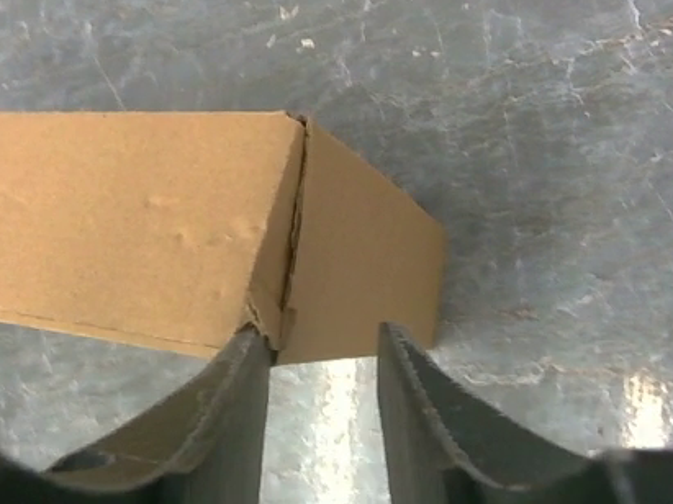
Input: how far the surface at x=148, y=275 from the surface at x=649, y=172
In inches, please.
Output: 9.4 inches
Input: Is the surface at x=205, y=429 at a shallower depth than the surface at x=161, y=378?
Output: yes
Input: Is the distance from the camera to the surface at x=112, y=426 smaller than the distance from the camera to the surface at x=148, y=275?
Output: no
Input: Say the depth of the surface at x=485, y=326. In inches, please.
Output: 12.2 inches
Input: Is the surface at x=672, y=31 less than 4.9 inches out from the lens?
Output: no
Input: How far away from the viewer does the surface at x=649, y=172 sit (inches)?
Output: 11.5 inches
